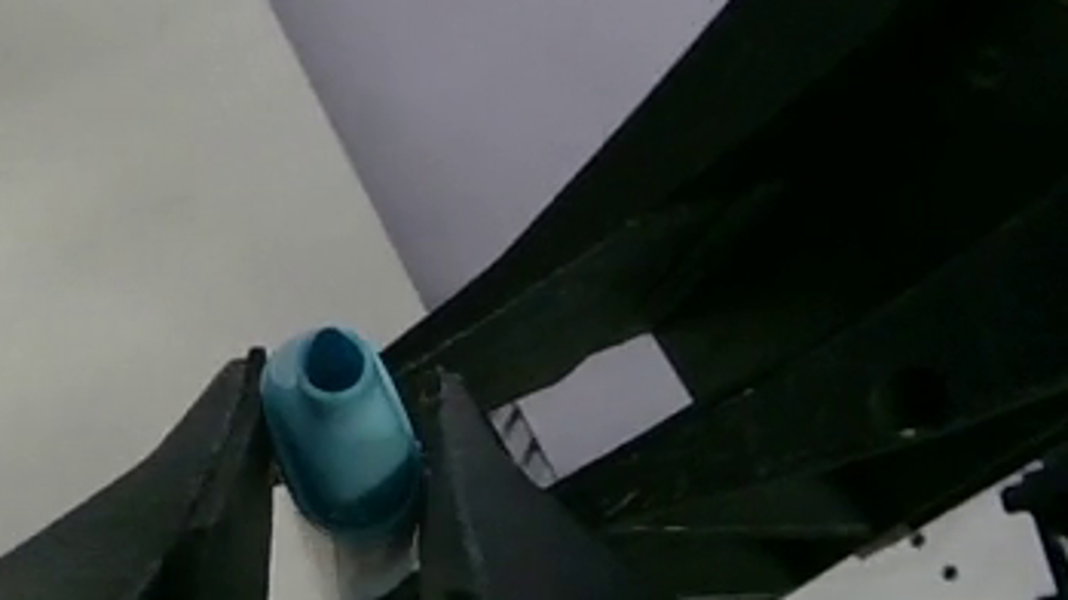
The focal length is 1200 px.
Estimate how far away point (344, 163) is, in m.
0.808
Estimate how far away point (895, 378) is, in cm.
14.3
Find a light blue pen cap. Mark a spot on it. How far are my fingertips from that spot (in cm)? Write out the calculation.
Where the fingertips would meet: at (355, 392), depth ≈ 14.9 cm
Light blue pen cap: at (341, 439), depth ≈ 11.9 cm
Ahead = object depth - fingertip depth = 11.9 - 14.9 = -3.0 cm
Right of the fingertips ≈ 0.0 cm
Down from the fingertips ≈ 0.1 cm
Distance = √(ahead² + right² + down²) = √((-3.0)² + 0.0² + 0.1²) = 3.0 cm
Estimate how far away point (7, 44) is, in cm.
56.0
